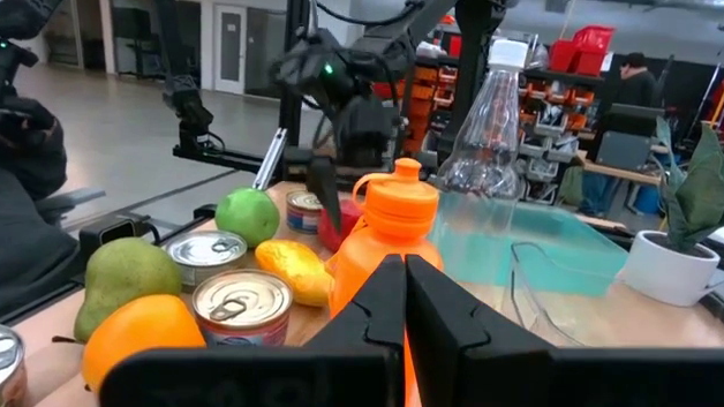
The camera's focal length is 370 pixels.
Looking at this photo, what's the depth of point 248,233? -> 46.9 centimetres
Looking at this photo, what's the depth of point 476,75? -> 63.4 centimetres
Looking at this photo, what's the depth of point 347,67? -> 44.1 centimetres
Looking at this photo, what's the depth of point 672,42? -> 386.5 centimetres
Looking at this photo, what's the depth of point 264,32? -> 496.1 centimetres
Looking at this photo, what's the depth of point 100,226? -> 39.5 centimetres
